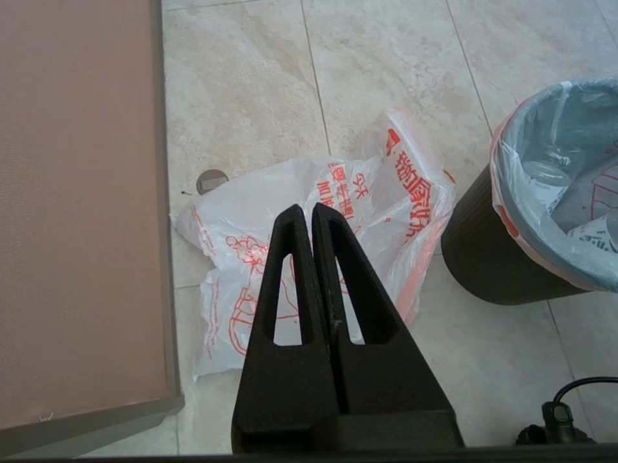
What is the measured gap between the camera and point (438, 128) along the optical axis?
0.833 metres

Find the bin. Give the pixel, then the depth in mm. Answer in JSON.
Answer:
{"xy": [483, 257], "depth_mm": 621}

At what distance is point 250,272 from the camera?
61.0cm

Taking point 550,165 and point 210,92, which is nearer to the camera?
point 550,165

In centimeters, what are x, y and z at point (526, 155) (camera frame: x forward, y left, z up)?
(57.9, -28.4, 9.9)

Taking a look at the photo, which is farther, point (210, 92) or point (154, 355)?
point (210, 92)

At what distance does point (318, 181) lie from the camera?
69.3cm

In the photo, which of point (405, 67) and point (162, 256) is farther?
point (405, 67)

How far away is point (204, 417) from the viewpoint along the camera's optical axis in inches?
24.58

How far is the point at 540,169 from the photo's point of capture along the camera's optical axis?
59.5 centimetres

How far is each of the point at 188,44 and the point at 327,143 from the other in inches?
14.50

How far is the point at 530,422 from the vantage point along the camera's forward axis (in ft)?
2.183

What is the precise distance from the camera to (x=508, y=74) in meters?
0.878

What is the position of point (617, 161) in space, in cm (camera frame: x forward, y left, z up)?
(58.0, -39.8, 9.1)

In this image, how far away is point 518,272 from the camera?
0.567 meters

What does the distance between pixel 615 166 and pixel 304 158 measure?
1.447ft

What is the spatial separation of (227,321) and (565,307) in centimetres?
56.3

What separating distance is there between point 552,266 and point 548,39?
25.62 inches
